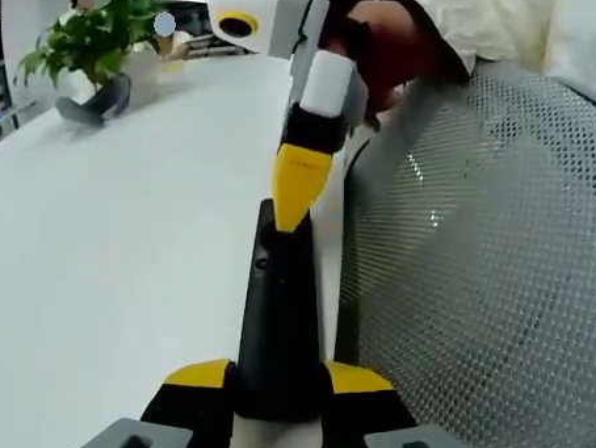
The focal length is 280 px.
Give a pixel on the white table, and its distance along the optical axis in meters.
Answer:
[68,266], 0.156 meters

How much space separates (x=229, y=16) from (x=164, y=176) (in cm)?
17.6

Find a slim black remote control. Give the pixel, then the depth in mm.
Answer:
[273, 308], 128 mm

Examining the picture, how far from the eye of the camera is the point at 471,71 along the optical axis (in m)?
0.147

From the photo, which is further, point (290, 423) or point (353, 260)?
point (353, 260)

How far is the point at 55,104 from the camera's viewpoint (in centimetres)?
32.8

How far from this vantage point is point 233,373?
101mm

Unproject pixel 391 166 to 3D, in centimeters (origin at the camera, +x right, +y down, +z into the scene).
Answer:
(7.4, -4.5, 20.6)

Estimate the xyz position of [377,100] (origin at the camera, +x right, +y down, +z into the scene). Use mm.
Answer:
(55, -84, 172)

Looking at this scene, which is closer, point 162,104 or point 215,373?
point 215,373

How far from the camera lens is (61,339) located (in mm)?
111

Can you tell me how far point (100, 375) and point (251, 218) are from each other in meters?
0.150

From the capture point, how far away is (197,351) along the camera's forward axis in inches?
4.86

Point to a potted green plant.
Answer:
[88,45]

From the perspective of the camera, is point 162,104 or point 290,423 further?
point 162,104

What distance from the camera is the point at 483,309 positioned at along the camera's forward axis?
101mm

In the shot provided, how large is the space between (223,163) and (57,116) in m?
0.784

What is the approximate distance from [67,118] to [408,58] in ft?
1.764

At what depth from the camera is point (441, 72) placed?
0.169 m

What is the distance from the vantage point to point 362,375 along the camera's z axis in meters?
0.093
